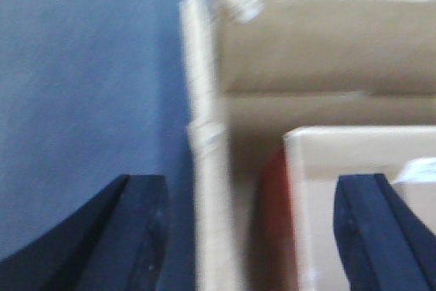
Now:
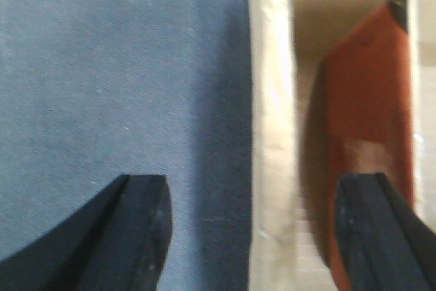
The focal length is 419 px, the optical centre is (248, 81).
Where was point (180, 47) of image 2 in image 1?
[145, 170]
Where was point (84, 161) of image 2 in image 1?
hidden
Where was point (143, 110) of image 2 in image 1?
hidden
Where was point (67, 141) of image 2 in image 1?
hidden
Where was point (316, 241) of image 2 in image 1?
out of view
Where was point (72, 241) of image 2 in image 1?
on the gripper
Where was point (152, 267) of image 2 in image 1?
on the gripper
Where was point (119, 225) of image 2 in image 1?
on the gripper
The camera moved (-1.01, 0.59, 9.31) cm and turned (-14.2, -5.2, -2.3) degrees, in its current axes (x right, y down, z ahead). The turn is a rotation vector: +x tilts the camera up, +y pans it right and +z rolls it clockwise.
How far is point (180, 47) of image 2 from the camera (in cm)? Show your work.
Match in image 1: (145, 170)
Lens distortion: small
Without the rotation = (145, 170) rotated by (14.2, 5.2, 2.3) degrees = (185, 61)
Disparity in y = 61 - 47 = 14 px
Pixels from centre = 61 - 81 = -20 px
Depth = (focal length * move down - pixels from centre * move ahead) / disparity = (419 * 0.59 - (-20) * 9.31) / 14 = (247.21 - (-186.2)) / 14 = 433.41 / 14 = 31.0 cm
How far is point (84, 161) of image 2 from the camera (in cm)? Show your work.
Match in image 1: hidden, so can't triangulate
Depth by eye ~ 30.3 cm
